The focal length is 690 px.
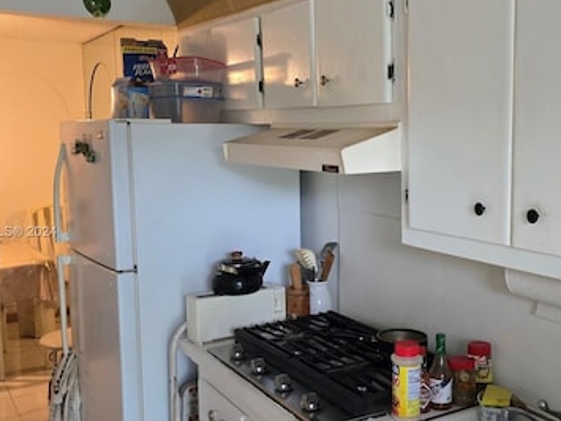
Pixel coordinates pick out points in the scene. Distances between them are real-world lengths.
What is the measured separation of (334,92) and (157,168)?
800mm

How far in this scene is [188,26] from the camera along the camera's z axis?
3.20m

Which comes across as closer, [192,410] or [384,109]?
[384,109]

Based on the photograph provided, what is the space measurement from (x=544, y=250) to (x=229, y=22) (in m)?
1.76

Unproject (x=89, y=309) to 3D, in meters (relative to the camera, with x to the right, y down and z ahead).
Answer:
(-0.77, 0.40, 2.89)

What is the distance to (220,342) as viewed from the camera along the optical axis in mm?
2544

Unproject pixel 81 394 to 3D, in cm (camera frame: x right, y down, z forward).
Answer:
(-85, 80, 307)

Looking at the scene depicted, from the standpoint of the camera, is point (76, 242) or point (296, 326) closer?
point (296, 326)

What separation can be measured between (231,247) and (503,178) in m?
1.45

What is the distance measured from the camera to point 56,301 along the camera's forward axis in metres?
5.01

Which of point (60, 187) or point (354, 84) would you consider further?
point (60, 187)

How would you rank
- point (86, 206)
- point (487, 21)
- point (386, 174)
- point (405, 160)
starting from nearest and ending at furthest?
point (487, 21), point (405, 160), point (386, 174), point (86, 206)

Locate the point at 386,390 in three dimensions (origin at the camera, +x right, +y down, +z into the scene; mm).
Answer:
(299, 507, 1909)

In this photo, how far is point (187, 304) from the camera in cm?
260

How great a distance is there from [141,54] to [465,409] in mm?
2064

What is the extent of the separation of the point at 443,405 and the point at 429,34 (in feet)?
3.28

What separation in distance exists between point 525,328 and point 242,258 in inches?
46.4

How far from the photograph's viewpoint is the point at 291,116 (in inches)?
94.3

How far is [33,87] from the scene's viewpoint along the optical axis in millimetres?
5661

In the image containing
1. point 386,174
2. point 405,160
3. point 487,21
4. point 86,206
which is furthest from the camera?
point 86,206

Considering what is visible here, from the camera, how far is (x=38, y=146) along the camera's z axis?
573cm

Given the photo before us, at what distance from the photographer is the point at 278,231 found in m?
2.83

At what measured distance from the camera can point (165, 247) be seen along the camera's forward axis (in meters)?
2.60
